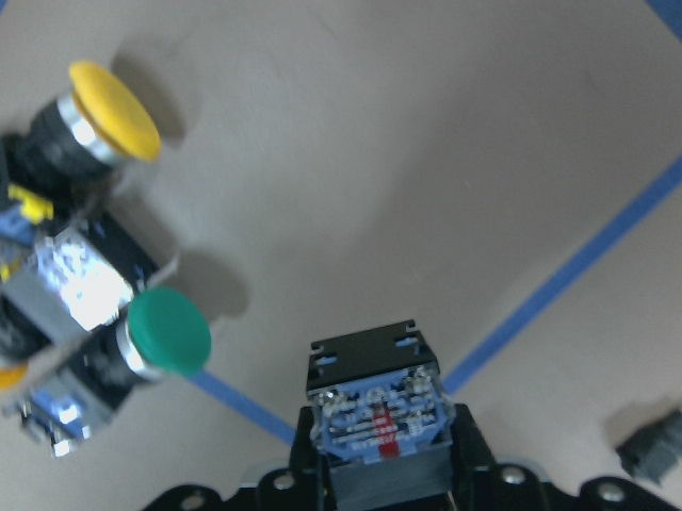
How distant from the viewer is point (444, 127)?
19.3cm

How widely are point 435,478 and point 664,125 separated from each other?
164 mm

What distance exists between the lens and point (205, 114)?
19.0 centimetres

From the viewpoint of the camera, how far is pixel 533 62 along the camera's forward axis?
185mm

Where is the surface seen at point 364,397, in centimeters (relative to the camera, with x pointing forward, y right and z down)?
(12.4, 0.5, 3.5)

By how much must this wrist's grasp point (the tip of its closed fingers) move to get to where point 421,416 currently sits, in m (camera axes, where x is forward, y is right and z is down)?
(-0.036, 0.007, -0.017)

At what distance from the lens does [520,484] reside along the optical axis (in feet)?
0.355

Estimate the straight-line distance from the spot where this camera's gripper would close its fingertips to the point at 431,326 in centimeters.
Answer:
7.3

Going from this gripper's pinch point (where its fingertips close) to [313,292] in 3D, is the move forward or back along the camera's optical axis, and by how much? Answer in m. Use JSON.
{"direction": "forward", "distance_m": 0.056}

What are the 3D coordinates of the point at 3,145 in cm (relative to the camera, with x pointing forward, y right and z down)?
(16.7, -11.5, -3.8)

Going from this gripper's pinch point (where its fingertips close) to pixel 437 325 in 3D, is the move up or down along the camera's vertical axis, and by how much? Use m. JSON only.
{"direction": "up", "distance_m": 0.027}

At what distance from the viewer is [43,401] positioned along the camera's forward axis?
0.199 meters

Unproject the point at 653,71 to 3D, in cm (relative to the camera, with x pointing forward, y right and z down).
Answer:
(18.7, 11.8, -7.1)

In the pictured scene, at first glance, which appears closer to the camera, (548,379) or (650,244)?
(650,244)

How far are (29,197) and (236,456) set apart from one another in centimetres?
15.3

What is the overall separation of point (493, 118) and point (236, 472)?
206mm

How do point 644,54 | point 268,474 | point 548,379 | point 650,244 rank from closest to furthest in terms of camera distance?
point 268,474 < point 644,54 < point 650,244 < point 548,379

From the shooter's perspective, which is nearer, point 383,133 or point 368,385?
point 368,385

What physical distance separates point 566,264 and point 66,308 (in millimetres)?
206

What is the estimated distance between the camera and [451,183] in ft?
0.658

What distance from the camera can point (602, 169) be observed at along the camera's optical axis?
200 mm

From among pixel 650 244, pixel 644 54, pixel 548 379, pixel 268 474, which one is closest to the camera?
pixel 268 474

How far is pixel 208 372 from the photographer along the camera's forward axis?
0.229 m

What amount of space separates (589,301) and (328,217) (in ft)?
0.402

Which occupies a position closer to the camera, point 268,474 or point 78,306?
point 268,474

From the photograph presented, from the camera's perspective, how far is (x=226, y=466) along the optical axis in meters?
0.248

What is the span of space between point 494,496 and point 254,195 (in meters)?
0.140
